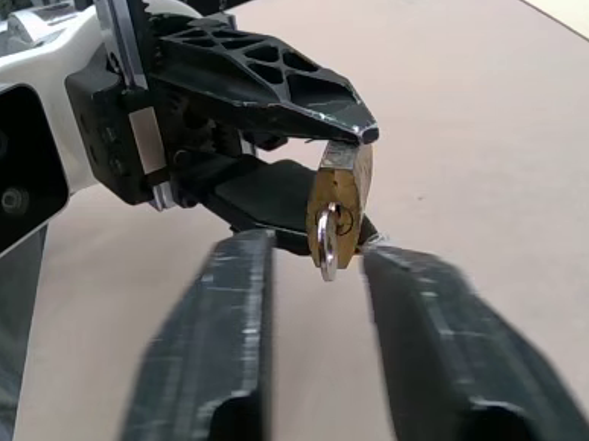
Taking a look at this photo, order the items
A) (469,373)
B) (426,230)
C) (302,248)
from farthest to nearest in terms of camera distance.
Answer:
(426,230)
(302,248)
(469,373)

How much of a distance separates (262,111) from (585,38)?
0.380 metres

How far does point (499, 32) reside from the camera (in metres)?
0.478

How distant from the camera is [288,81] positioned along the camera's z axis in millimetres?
158

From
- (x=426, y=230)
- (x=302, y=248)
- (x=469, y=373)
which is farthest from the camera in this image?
(x=426, y=230)

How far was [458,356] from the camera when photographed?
6.7 centimetres

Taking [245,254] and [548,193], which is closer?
[245,254]

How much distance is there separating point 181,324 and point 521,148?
13.06 inches

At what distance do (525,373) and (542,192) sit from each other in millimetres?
287

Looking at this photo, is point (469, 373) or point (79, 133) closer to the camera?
point (469, 373)

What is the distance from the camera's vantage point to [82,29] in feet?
0.634

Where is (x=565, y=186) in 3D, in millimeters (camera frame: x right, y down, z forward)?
(148, -19, 332)

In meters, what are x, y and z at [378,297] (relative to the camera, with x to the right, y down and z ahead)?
(0.012, 0.011, 0.088)

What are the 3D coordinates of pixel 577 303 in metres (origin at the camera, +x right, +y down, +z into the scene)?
(0.126, 0.037, 0.271)

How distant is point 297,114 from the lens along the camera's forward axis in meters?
0.149

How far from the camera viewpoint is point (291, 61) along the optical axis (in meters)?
0.165

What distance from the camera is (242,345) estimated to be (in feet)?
0.218

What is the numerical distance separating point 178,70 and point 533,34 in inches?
14.93

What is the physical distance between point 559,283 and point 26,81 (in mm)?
240

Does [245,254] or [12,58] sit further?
[12,58]

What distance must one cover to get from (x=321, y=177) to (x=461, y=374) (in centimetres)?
8.3

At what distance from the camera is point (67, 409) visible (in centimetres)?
28.2

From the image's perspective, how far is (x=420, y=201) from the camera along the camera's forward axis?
341 millimetres
